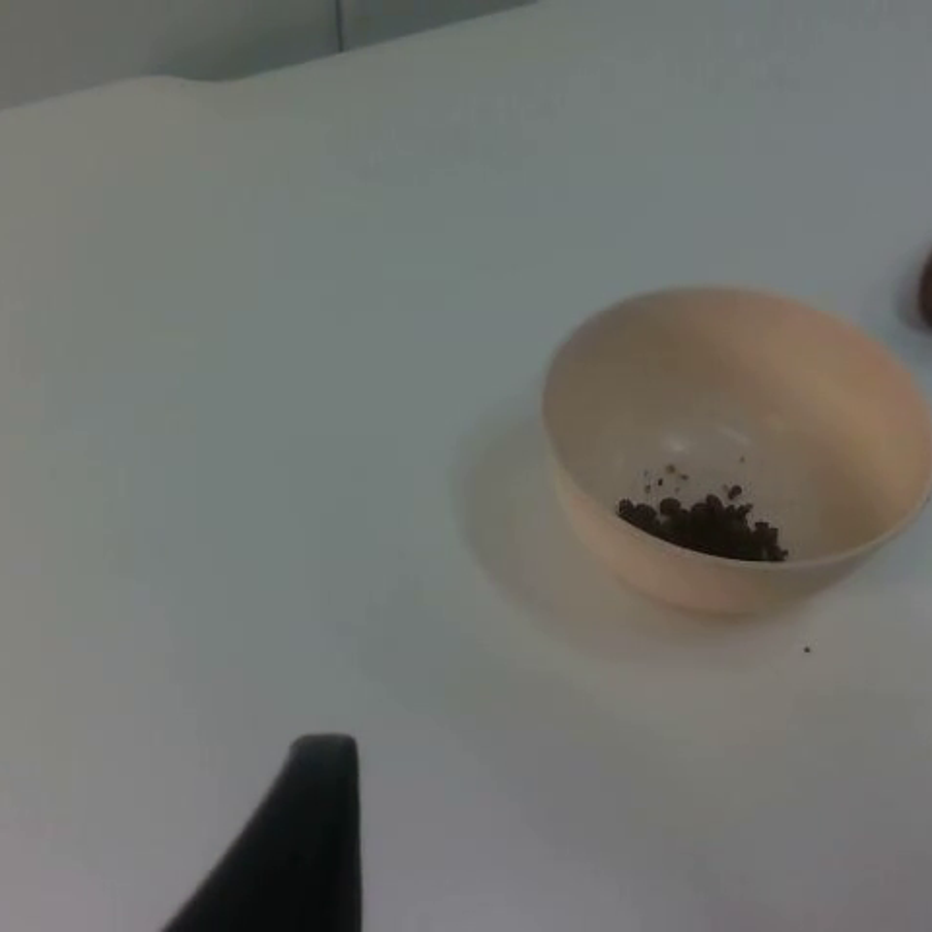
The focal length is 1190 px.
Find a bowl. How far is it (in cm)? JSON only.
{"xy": [690, 393], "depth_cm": 51.8}
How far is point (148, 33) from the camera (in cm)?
71.4
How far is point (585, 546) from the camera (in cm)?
49.7
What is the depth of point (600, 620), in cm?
47.0
